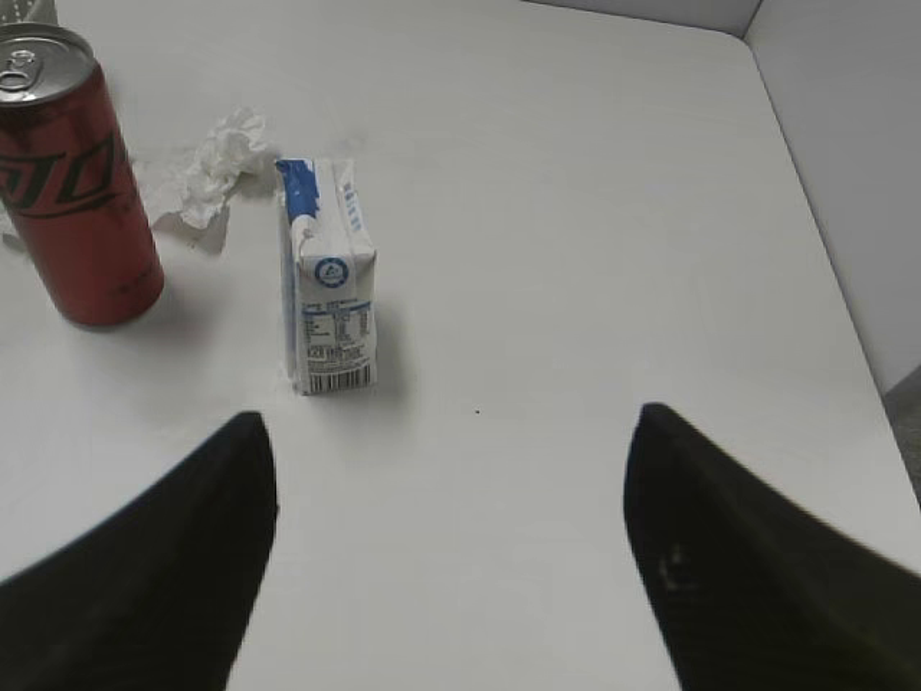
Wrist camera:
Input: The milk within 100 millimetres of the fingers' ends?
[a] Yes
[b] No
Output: b
